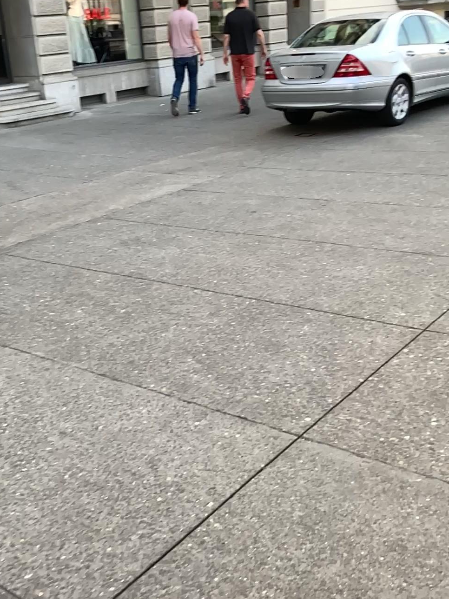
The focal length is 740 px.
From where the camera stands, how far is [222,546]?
86.1 inches

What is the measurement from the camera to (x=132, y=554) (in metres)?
2.18

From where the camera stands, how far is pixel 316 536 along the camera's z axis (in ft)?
7.25

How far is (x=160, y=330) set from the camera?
12.3 feet

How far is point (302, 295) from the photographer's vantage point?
13.4ft

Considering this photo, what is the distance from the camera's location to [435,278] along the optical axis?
13.7 ft

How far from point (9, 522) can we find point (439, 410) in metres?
1.59

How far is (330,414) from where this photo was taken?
2.85 m

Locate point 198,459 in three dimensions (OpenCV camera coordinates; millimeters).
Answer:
(-93, 566, 2628)

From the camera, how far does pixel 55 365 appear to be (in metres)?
3.45

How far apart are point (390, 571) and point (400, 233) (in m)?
3.27

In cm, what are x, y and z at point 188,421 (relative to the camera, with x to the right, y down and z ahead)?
(-14, 47, 289)

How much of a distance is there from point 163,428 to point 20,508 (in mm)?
645

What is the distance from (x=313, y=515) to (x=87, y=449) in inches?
35.6

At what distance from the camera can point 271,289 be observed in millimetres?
4225

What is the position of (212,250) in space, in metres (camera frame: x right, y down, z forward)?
(-0.08, -0.33, 5.00)
